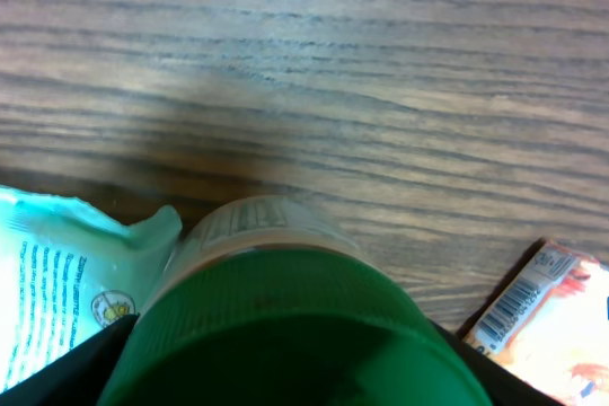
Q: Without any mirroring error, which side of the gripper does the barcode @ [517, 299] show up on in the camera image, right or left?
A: Right
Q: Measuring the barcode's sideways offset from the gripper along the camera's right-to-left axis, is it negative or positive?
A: Negative
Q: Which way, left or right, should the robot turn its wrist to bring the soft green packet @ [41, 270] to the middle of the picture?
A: Left
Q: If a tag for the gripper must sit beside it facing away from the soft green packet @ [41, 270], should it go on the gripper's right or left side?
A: Right
